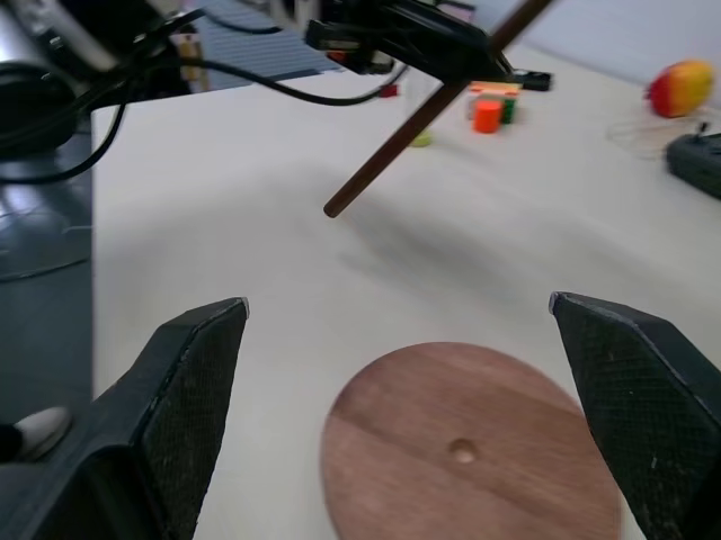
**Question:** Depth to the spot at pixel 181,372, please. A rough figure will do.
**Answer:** 3 inches

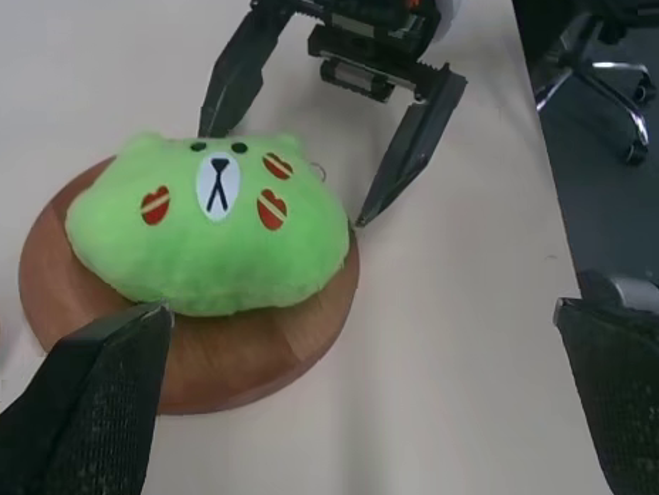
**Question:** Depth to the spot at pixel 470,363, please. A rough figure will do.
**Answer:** 9 inches

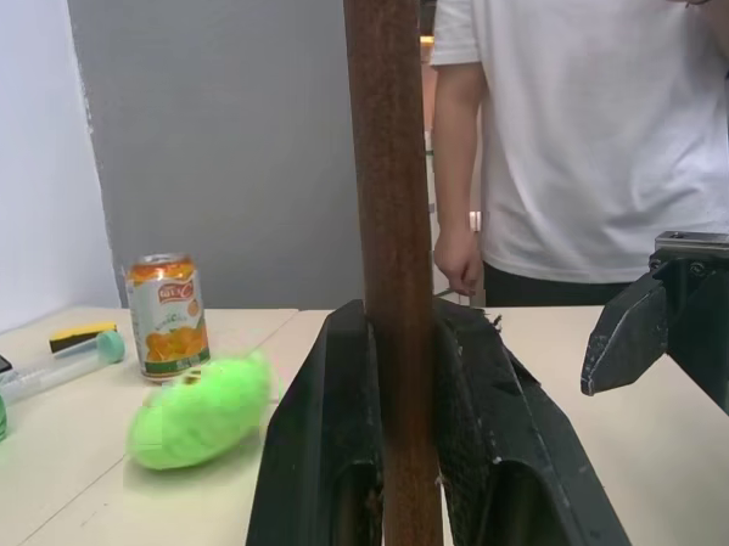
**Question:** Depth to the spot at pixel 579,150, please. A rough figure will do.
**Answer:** 27 inches

